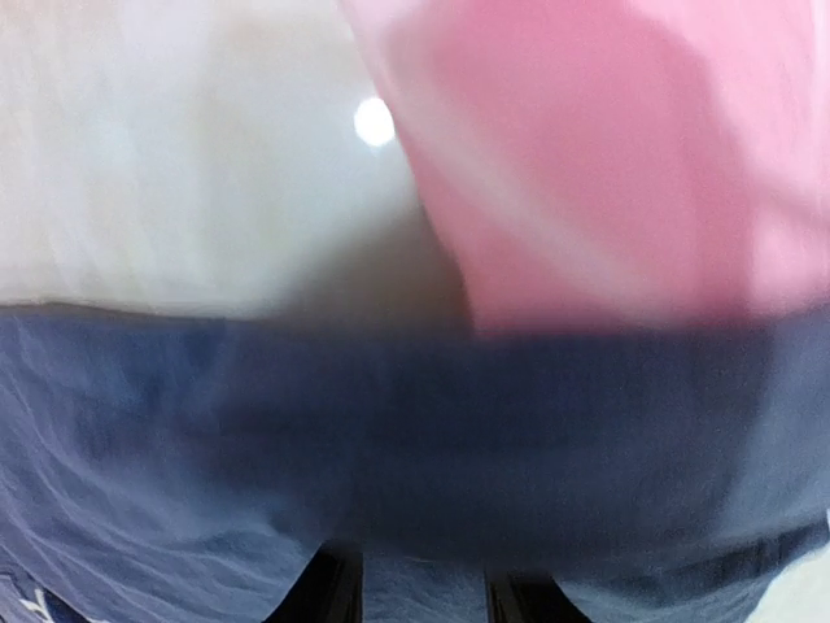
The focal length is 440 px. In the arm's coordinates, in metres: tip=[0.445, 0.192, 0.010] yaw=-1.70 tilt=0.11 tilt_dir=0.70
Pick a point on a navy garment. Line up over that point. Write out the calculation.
Navy garment: at (186, 457)
Spot straight below the gripper: (422, 538)
Gap right in the picture ~ -0.055 m
Gap up in the picture ~ 0.020 m
Picture right, in the arm's axes = (cos(yaw), sin(yaw)) = (cos(-1.70), sin(-1.70)) = (-0.129, -0.992)
Picture up, in the arm's axes = (-sin(yaw), cos(yaw)) = (0.992, -0.129)
Move = gap right * picture right + gap up * picture up = -0.055 * (-0.129, -0.992) + 0.020 * (0.992, -0.129) = (0.027, 0.052) m
Target = tip + move = (0.445, 0.192) + (0.027, 0.052) = (0.472, 0.244) m
Distance to move = sqrt(0.027**2 + 0.052**2) = 0.059 m
Lined up before the move (within 0.02 m)? 0.059 >= 0.02, so no
